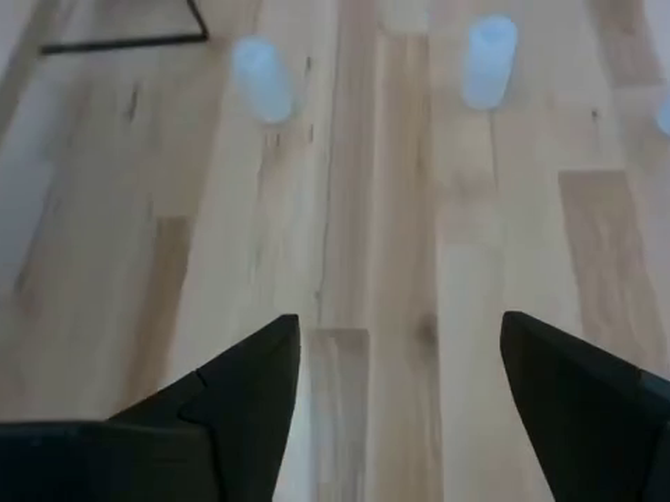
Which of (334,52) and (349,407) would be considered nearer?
(349,407)

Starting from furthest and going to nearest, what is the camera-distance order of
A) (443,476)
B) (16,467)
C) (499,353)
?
(499,353)
(443,476)
(16,467)

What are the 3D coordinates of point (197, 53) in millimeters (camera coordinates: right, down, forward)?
(-126, -182, 424)

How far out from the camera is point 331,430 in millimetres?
269

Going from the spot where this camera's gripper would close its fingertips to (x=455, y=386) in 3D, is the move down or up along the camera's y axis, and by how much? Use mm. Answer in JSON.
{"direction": "down", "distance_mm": 62}

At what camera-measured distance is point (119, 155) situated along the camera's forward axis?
1.265ft

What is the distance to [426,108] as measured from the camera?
0.359 metres

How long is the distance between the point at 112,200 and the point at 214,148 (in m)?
0.090

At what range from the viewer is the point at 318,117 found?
371 millimetres

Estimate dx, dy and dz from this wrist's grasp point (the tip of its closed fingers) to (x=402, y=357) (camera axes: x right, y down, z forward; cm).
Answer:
(2.7, 4.7, 17.2)

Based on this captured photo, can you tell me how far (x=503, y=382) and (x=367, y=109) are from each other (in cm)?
23.1

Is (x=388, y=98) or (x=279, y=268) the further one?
(x=388, y=98)

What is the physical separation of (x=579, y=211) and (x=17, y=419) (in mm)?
401

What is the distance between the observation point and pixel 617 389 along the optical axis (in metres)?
0.064

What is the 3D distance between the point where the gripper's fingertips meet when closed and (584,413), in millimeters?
45

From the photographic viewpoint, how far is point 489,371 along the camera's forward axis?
0.882 feet

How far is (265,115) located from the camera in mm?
365

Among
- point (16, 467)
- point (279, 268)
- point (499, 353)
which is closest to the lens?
point (16, 467)

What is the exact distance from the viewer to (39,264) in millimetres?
351

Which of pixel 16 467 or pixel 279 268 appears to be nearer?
pixel 16 467

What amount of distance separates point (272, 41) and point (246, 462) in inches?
16.30

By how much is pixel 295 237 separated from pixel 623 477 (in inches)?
10.95

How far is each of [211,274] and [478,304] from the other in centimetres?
18.5

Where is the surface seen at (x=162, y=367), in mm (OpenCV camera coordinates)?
(-113, 77, 302)

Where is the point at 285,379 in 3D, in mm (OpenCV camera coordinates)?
(-10, 26, 90)

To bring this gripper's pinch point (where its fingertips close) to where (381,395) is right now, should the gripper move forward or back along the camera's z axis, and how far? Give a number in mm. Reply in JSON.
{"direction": "forward", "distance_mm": 165}

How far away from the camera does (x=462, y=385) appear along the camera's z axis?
268mm
